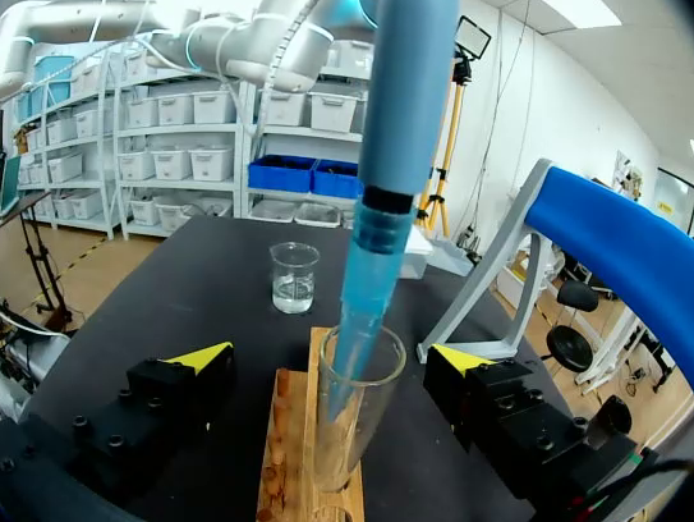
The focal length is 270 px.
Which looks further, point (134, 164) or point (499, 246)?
point (134, 164)

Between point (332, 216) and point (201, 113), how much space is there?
1274mm

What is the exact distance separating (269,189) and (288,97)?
615 mm

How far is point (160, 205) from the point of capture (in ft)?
5.550

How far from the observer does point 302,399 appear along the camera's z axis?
22.1 cm

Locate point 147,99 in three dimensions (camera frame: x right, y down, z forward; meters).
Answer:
(-1.452, -1.187, 1.303)

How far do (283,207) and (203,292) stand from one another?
1780 millimetres

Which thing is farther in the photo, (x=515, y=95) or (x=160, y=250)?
(x=515, y=95)

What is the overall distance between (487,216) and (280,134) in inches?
84.06

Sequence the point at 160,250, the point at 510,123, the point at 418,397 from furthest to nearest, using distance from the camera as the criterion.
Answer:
the point at 510,123 > the point at 160,250 > the point at 418,397

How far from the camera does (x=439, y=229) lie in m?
2.444

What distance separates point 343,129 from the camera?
1.505 m

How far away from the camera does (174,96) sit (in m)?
1.348

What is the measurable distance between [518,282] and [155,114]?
10.118 ft

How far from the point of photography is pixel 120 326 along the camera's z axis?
10.31 inches

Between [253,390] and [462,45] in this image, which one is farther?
[462,45]

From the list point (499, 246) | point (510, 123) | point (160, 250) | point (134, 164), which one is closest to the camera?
point (499, 246)

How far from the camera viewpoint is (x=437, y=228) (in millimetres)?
2437

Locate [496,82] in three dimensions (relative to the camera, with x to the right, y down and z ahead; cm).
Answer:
(141.8, -162.6, 180.7)

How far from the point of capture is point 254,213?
6.247 ft

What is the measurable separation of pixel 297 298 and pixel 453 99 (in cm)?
225.2

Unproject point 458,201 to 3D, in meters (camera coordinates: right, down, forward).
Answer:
(1.061, -0.556, 2.370)

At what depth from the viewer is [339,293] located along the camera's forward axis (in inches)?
16.99
